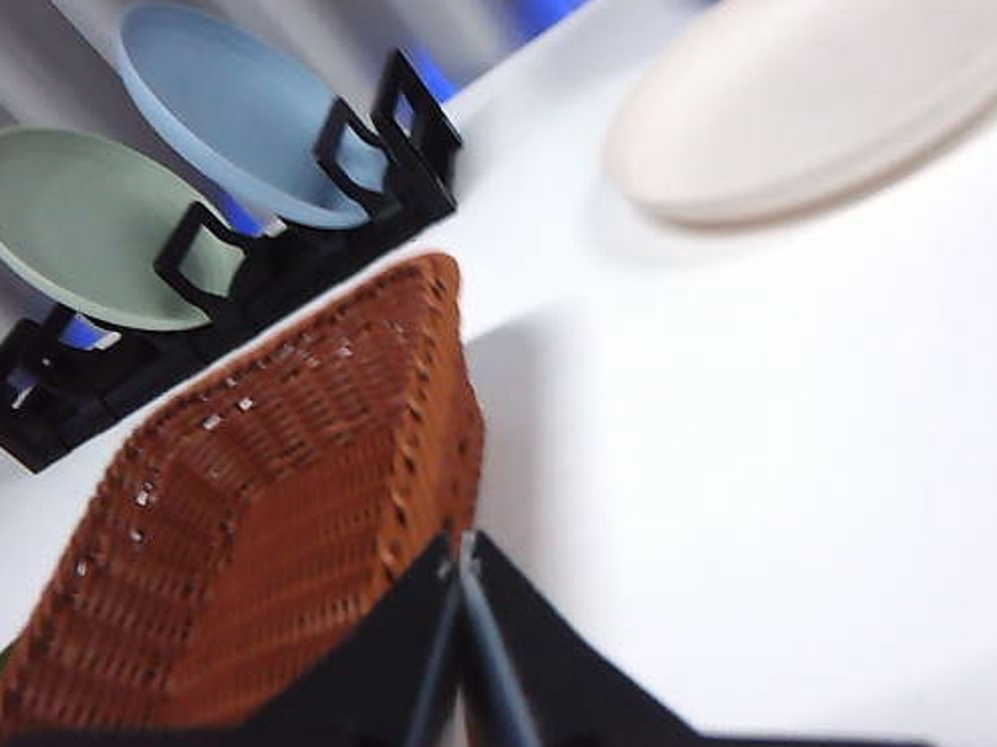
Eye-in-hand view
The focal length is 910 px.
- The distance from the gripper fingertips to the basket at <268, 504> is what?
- About 308 millimeters.
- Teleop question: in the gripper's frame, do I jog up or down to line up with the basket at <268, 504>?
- Down.
